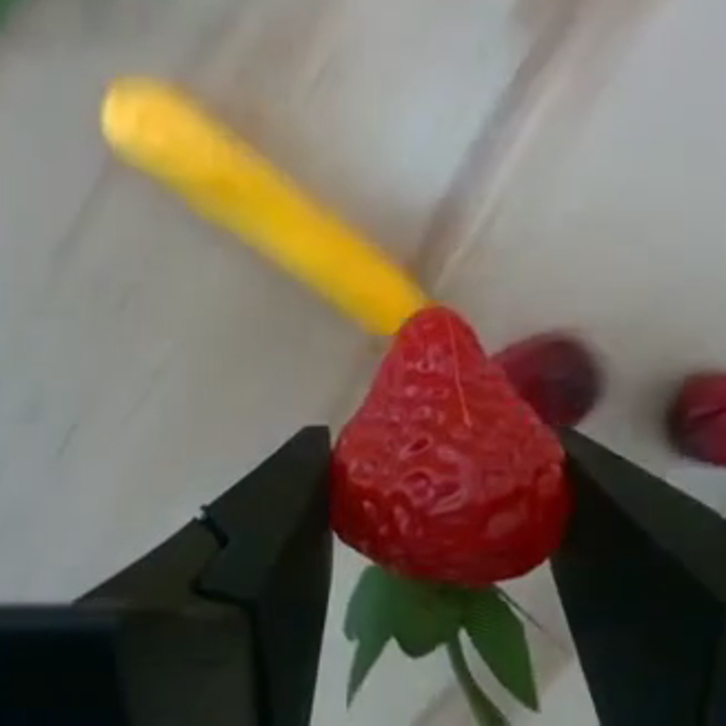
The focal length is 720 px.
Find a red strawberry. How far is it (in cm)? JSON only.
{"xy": [449, 496], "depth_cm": 8.3}
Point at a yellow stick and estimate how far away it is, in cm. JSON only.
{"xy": [169, 138], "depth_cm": 11.8}
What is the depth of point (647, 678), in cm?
7.1
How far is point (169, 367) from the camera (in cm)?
13.8
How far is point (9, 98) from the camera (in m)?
0.121
